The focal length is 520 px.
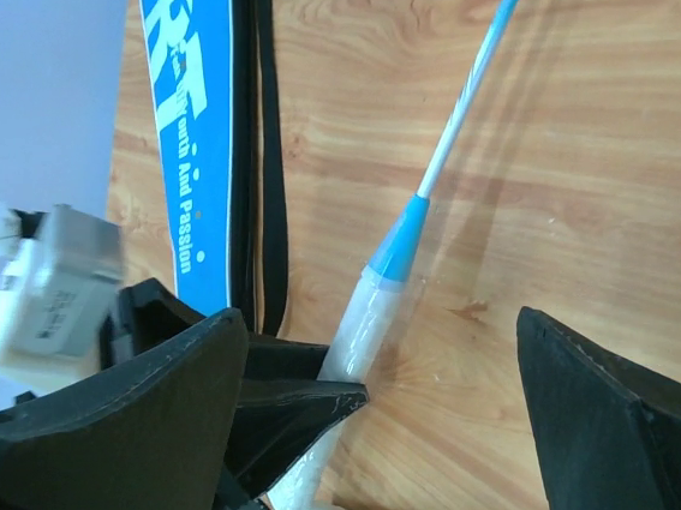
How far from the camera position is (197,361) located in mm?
113

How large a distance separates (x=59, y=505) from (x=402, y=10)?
309mm

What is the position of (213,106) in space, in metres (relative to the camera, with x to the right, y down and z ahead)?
(-0.107, -0.127, 0.451)

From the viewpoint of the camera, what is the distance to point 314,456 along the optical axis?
0.295 metres

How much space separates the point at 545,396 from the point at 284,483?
224mm

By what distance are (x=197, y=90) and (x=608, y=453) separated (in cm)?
46.8

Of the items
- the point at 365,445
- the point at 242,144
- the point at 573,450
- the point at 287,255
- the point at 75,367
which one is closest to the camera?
the point at 573,450

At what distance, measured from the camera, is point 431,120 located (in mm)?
288

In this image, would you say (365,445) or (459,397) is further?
(365,445)

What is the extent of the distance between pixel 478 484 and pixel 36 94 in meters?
0.697

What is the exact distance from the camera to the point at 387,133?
315 millimetres

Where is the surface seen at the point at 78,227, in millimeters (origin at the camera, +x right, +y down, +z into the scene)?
(-90, -10, 187)

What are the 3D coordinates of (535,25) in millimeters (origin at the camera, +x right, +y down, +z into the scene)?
(94, -111, 240)

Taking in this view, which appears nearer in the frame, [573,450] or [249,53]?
[573,450]

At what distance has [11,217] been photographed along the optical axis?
0.189 metres

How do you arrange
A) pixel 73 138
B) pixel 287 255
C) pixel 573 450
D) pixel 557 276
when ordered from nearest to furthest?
pixel 573 450 < pixel 557 276 < pixel 287 255 < pixel 73 138

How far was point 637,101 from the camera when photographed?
20.3 cm

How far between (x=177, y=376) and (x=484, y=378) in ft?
0.626

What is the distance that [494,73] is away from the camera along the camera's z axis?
25.7 cm

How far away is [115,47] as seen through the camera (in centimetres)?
71.7

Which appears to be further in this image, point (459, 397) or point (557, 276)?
point (459, 397)

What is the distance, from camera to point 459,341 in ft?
0.883

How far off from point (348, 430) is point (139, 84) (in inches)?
19.50
